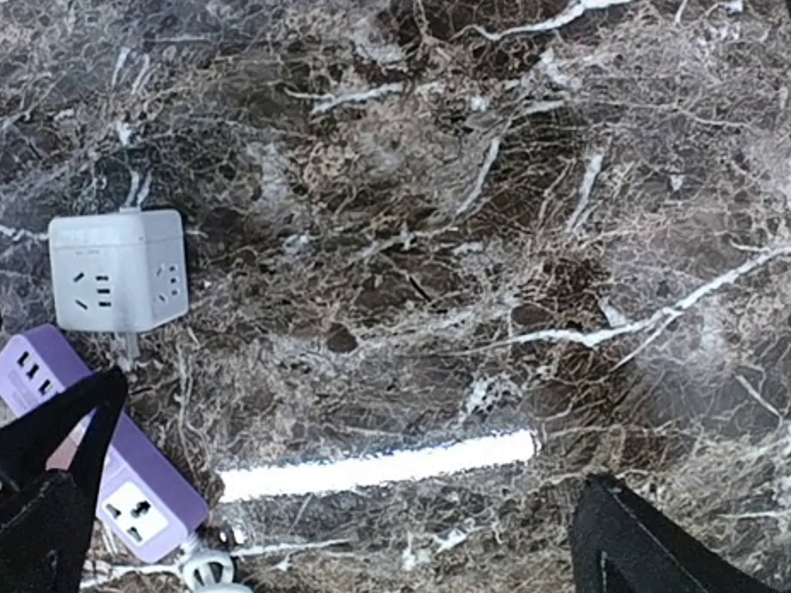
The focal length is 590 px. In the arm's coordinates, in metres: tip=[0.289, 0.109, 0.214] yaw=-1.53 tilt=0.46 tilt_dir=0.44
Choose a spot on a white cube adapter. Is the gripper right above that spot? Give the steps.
White cube adapter: at (118, 262)
Going straight down, the gripper lands at: (408, 308)
Gap right in the image ≈ -0.131 m
Gap up in the image ≈ 0.027 m
Image right, in the arm's axes = (cos(yaw), sin(yaw)) = (cos(-1.53), sin(-1.53)) = (0.041, -0.999)
Image up, in the arm's axes = (-sin(yaw), cos(yaw)) = (0.999, 0.041)
Move = gap right × image right + gap up × image up = -0.131 × (0.041, -0.999) + 0.027 × (0.999, 0.041) = (0.022, 0.132) m
Target = tip + move = (0.289, 0.109) + (0.022, 0.132) = (0.311, 0.241) m
Length of the move = √(0.022² + 0.132²) = 0.134 m
Lined up (within 0.02 m)? 0.134 ≥ 0.02, so no
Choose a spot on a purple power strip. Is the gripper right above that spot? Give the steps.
Purple power strip: at (149, 504)
Going straight down, the gripper lands at: (408, 308)
Gap right in the image ≈ -0.144 m
Gap up in the image ≈ -0.120 m
Image right, in the arm's axes = (cos(yaw), sin(yaw)) = (cos(-1.53), sin(-1.53)) = (0.041, -0.999)
Image up, in the arm's axes = (-sin(yaw), cos(yaw)) = (0.999, 0.041)
Move = gap right × image right + gap up × image up = -0.144 × (0.041, -0.999) + (-0.120) × (0.999, 0.041) = (-0.126, 0.139) m
Target = tip + move = (0.289, 0.109) + (-0.126, 0.139) = (0.163, 0.248) m
Length of the move = √((-0.126)² + 0.139²) = 0.188 m
Lined up (within 0.02 m)? 0.188 ≥ 0.02, so no
